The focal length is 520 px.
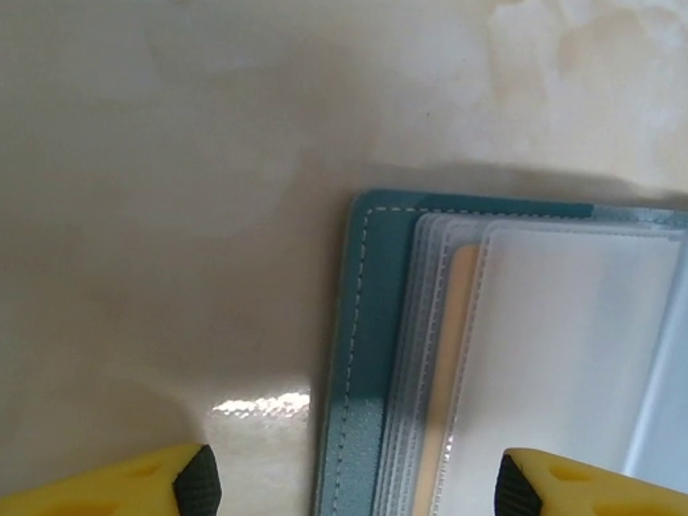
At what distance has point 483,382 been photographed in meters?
0.112

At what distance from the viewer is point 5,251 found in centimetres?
7.6

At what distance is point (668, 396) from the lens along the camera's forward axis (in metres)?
0.141

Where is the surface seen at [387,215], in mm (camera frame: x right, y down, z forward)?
(8, -7, 93)

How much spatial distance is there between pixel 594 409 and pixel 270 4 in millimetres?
119

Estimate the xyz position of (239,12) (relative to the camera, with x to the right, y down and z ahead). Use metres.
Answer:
(-0.016, -0.037, 0.081)

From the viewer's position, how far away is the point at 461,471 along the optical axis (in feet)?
0.392

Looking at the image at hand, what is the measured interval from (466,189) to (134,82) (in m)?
0.063

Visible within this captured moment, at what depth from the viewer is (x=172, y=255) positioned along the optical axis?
0.086 m

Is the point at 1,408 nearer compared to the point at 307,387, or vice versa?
the point at 1,408

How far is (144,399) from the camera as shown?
90 millimetres

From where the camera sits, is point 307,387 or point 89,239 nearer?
point 89,239

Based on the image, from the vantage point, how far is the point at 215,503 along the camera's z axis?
93 millimetres

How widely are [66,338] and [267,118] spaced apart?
0.048m

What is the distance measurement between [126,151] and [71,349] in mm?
33

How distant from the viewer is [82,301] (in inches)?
3.22

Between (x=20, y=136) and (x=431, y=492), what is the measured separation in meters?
0.105

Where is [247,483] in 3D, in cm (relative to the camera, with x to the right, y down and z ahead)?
(-1.9, 4.5, 10.2)

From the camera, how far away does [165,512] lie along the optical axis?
0.070 meters

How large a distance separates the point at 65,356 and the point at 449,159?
76mm

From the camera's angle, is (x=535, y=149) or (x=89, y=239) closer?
(x=89, y=239)
